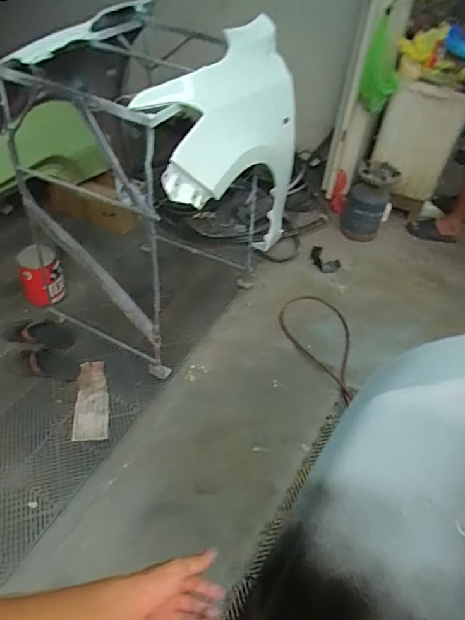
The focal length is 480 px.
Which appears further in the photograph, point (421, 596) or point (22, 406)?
point (22, 406)

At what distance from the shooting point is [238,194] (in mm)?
2216

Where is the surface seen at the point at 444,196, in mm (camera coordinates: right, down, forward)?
(1090, -586, 2458)

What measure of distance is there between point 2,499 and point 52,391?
39.6 cm

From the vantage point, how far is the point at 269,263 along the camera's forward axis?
232.6 centimetres

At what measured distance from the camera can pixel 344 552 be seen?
0.536 m

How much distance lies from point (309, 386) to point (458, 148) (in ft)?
4.565

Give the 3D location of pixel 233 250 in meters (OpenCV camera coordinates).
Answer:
(0.005, -0.294, 2.357)

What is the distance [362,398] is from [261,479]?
3.162ft

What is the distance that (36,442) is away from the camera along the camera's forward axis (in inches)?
61.43

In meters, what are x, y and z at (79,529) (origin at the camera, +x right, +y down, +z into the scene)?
(-0.446, 0.641, 1.396)

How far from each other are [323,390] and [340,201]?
1.282 meters

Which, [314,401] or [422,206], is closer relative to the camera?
[314,401]

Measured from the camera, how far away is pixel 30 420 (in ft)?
5.302

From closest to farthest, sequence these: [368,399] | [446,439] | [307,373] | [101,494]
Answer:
[446,439]
[368,399]
[101,494]
[307,373]

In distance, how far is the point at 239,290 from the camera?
7.025ft

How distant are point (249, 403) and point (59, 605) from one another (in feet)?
4.466

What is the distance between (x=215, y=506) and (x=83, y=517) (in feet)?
1.305

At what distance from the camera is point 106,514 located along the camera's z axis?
4.712 feet

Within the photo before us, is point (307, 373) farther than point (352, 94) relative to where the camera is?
No

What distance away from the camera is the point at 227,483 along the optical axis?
5.081 feet

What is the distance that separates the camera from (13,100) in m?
1.384

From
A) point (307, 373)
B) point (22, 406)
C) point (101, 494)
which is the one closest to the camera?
point (101, 494)
